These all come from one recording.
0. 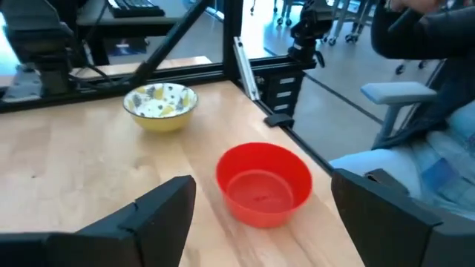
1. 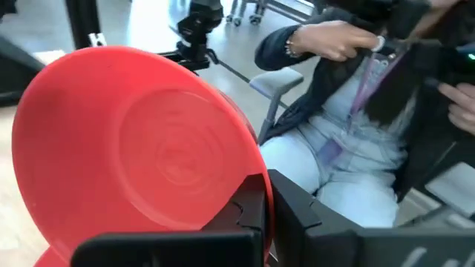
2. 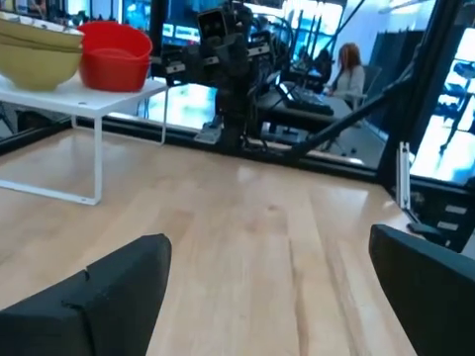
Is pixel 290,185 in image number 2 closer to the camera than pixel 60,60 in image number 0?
No.
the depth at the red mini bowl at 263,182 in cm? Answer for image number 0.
34.0 centimetres.
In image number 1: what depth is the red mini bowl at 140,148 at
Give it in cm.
14.1 centimetres.
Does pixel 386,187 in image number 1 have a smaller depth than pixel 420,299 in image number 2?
No.
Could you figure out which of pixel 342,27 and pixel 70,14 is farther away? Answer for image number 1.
Pixel 342,27.
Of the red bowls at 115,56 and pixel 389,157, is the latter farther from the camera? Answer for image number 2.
Yes.
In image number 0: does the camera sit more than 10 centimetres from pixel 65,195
Yes.
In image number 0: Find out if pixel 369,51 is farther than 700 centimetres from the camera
No.
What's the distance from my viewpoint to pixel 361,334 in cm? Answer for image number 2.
31.2 centimetres.
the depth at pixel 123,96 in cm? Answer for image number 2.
48.2 centimetres.
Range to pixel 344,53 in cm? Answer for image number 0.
351.8 centimetres.
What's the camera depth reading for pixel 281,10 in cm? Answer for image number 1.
357.5 centimetres.
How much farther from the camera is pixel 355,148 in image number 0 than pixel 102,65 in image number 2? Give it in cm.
125.9 centimetres.
